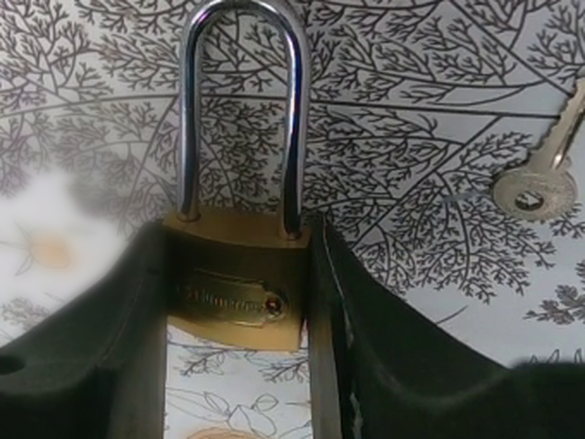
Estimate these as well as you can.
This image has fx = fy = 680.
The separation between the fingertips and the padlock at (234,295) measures 0.02 m.
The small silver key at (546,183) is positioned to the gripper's right.
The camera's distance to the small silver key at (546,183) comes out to 0.13 m.
